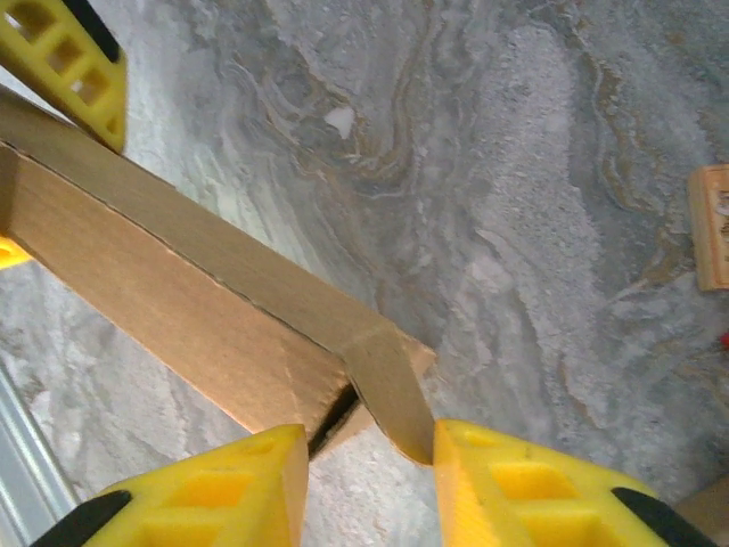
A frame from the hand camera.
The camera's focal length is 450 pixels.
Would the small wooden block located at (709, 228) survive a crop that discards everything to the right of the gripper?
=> no
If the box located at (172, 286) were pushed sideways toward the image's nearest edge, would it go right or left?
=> left
